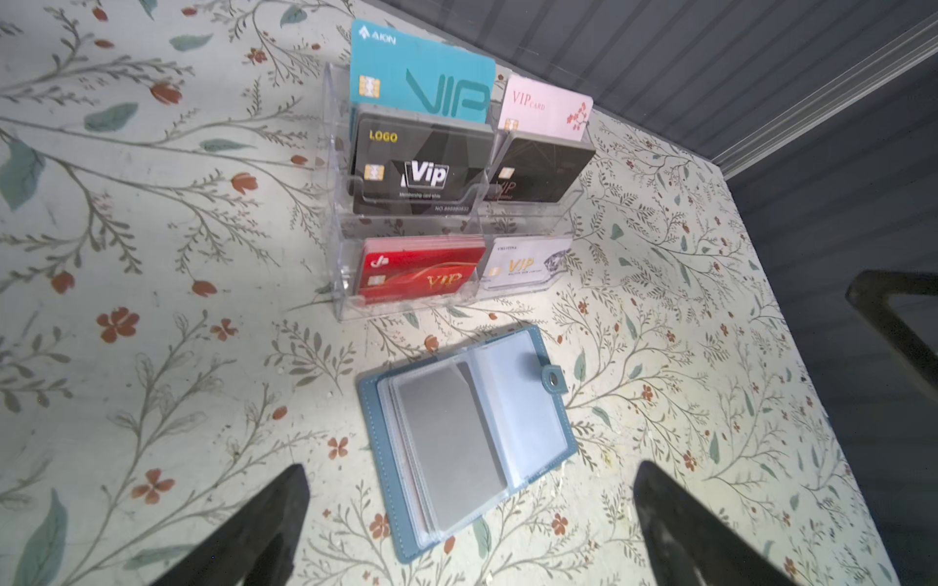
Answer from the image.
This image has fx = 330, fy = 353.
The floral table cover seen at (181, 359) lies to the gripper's left.
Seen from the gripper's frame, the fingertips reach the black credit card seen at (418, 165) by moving 1.1 inches left, 2.5 inches up and 6.0 inches forward.
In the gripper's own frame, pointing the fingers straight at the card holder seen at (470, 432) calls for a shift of 0.1 inches right and 3.7 inches down.
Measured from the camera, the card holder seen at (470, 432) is 8.9 inches away.
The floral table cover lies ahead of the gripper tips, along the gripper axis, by 3.4 inches.
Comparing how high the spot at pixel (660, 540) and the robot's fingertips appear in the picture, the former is lower.
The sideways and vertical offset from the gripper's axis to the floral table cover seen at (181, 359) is 6.1 inches left and 0.9 inches down.
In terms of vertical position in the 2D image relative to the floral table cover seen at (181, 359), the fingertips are further down.
